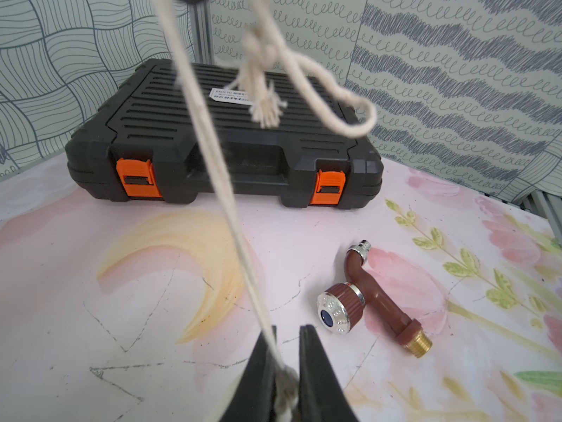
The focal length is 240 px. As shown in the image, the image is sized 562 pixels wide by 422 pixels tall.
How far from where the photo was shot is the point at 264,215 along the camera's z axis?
319 millimetres

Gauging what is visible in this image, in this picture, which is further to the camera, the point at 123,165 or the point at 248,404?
the point at 123,165

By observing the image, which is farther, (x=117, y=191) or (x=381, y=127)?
(x=381, y=127)

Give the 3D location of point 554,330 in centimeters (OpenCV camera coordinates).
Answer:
(30.4, 12.4, 25.5)

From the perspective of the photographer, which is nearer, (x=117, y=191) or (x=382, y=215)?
(x=117, y=191)

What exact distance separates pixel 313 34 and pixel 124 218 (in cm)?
43.7

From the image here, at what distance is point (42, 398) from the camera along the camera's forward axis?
18.4 cm

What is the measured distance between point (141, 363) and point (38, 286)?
12.9cm

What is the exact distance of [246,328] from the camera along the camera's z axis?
228 millimetres

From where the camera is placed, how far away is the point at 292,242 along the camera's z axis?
297mm

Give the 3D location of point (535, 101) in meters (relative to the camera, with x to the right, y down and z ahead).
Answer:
(0.402, -0.162, 0.356)

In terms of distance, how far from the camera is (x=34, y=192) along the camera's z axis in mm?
305

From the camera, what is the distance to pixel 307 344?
0.08m

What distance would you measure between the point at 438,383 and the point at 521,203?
0.44 meters

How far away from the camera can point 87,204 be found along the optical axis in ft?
0.99

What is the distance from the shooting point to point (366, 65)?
1.423ft

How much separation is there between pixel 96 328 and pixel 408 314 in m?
0.30

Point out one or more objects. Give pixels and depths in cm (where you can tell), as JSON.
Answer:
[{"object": "black case", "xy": [226, 146]}, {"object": "brown tap", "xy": [366, 299], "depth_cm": 23.7}]
